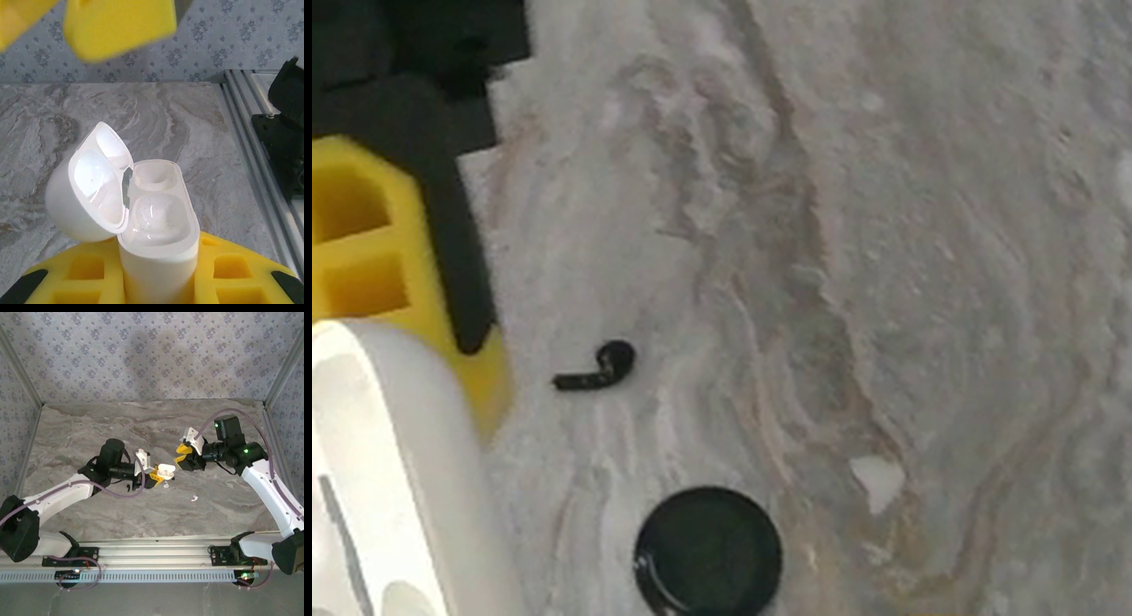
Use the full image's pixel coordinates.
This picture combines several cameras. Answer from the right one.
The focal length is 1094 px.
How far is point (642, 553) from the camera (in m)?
0.356
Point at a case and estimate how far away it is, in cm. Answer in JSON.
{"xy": [346, 497], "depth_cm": 12.4}
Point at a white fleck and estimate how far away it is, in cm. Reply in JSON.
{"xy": [883, 483], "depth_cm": 38.5}
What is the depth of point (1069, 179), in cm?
45.7
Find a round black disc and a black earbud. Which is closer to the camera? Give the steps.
Round black disc: pixel (710, 562), depth ~ 35.2 cm
Black earbud: pixel (597, 367), depth ~ 41.3 cm
Comparison: 35.2 < 41.3
Closer: round black disc
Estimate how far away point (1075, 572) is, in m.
0.365
